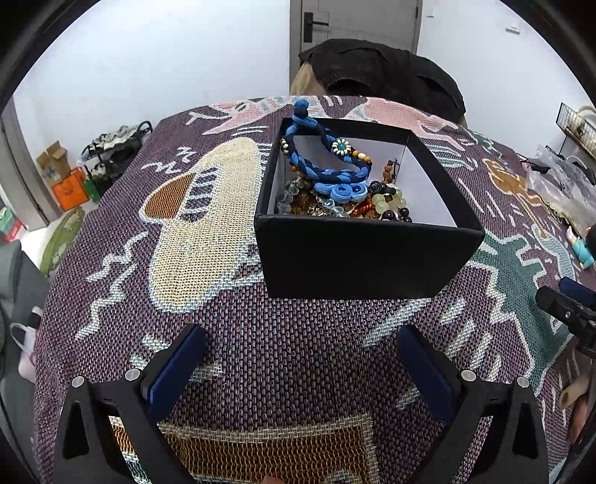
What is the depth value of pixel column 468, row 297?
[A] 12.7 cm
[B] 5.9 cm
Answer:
[A]
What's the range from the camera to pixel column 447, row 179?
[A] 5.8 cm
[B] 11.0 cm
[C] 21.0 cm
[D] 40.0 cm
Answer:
[B]
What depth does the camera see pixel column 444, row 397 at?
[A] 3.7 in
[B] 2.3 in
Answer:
[B]
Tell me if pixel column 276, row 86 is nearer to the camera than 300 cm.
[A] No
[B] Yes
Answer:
[B]
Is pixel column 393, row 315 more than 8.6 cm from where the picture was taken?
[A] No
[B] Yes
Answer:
[B]
